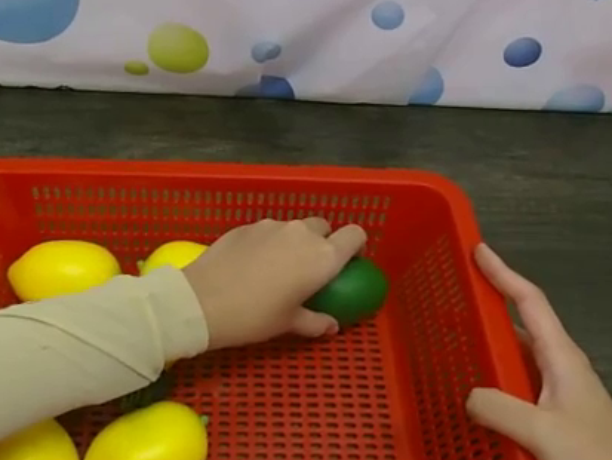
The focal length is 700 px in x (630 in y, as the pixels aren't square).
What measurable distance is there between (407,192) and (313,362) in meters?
0.150

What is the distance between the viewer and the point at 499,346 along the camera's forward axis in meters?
0.424

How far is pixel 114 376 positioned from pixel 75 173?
0.623 feet

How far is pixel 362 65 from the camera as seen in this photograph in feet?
2.096

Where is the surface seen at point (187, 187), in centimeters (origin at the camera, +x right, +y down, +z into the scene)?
(-8.6, -3.4, 49.9)

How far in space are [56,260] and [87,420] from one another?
0.121 m

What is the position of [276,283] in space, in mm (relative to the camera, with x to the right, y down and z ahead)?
(-18, 34, 406)

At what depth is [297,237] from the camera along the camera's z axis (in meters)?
0.425

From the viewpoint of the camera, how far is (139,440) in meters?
0.407

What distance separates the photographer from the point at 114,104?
64.2cm

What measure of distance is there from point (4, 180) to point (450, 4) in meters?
0.386

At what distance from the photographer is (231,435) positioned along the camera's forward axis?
0.466 meters

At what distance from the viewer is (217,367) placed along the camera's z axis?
497 mm

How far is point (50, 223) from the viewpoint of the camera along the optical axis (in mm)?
492

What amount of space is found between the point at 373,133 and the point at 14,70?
1.132ft

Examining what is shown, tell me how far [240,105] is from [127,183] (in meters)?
0.219

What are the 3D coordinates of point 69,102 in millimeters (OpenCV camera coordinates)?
(-225, -133, 638)

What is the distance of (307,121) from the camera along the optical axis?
26.61 inches
